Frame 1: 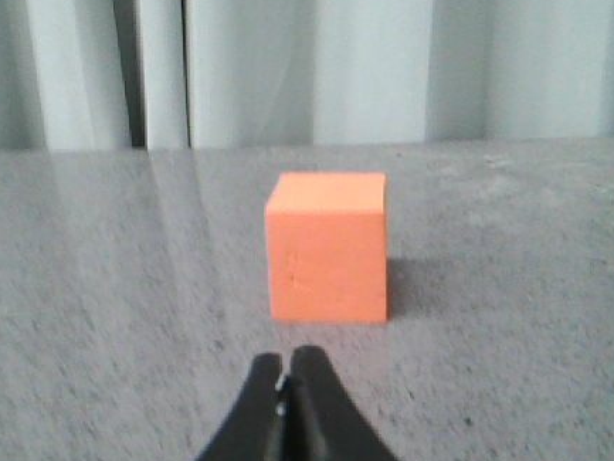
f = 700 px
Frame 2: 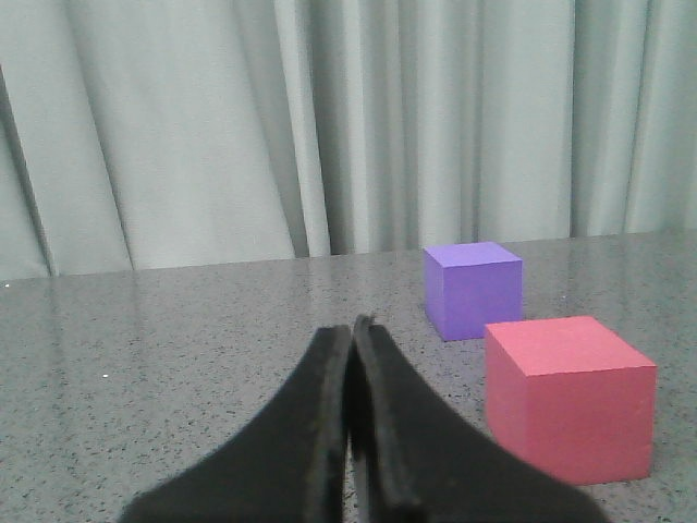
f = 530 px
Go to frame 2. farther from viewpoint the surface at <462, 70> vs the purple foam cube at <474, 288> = the surface at <462, 70>
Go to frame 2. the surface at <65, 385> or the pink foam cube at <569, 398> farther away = the surface at <65, 385>
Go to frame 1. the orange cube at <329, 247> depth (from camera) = 34.9 cm
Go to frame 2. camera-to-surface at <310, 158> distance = 63.1 cm
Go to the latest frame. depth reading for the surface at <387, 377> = 9.3 cm
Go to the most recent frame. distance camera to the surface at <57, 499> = 26.3 cm
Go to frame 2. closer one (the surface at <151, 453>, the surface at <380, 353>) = the surface at <380, 353>
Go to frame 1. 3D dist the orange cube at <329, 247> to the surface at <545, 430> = 12.7 cm
